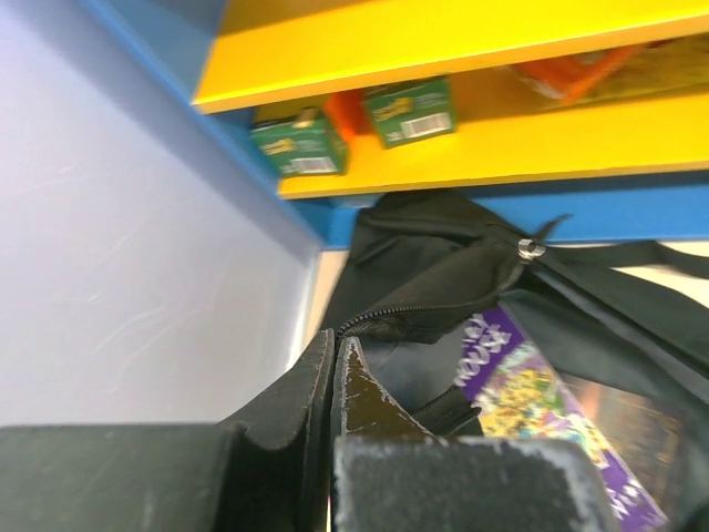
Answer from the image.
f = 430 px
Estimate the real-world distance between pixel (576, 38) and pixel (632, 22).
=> 0.027 m
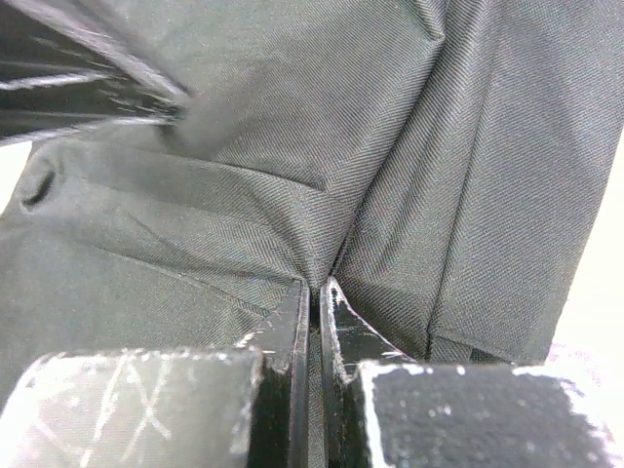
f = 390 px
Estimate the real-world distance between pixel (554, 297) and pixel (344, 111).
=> 0.124 m
